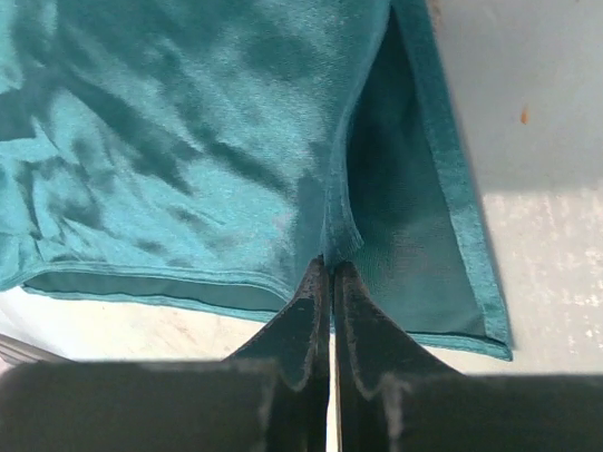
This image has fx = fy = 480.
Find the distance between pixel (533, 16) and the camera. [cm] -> Roughly 10.0 centimetres.
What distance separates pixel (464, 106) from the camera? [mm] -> Roughly 121 millimetres.
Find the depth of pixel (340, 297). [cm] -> Roughly 11.0 centimetres.
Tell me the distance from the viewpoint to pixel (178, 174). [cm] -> Roughly 20.7 centimetres.
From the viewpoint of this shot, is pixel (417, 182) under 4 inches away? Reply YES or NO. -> NO.
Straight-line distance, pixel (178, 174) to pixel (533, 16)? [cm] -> Roughly 15.0 centimetres.
